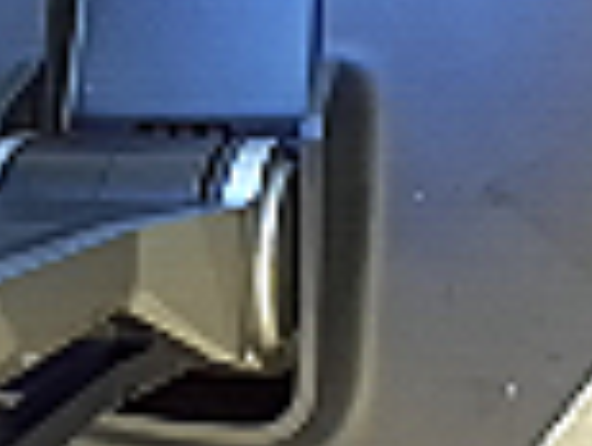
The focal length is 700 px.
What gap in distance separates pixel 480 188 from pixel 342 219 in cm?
8.0

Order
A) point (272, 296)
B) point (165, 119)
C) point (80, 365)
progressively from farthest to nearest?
point (165, 119) > point (272, 296) > point (80, 365)

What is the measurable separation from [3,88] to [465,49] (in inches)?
12.91

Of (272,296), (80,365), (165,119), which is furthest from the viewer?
(165,119)

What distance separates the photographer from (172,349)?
0.314 metres

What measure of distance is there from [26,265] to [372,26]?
0.925 ft

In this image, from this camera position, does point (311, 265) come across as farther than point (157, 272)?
Yes

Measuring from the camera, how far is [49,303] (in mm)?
212

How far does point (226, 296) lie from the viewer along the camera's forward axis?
33.5cm

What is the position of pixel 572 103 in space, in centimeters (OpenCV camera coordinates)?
(15.3, -6.7, 39.5)

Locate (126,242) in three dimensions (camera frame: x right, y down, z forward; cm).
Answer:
(-6.4, 0.7, 25.9)

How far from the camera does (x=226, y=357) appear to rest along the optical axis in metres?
0.338

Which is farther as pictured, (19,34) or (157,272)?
(19,34)

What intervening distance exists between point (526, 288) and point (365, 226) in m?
0.095

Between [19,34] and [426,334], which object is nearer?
[426,334]

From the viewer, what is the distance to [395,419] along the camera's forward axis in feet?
1.359

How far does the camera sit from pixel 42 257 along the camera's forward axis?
0.212m

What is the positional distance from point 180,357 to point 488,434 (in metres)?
0.190

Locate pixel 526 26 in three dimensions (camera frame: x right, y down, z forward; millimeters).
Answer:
(130, -112, 399)

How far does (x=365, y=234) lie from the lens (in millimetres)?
414

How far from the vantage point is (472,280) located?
405 mm

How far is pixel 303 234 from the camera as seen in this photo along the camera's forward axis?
1.259 feet

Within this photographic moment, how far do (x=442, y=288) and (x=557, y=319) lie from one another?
63 millimetres
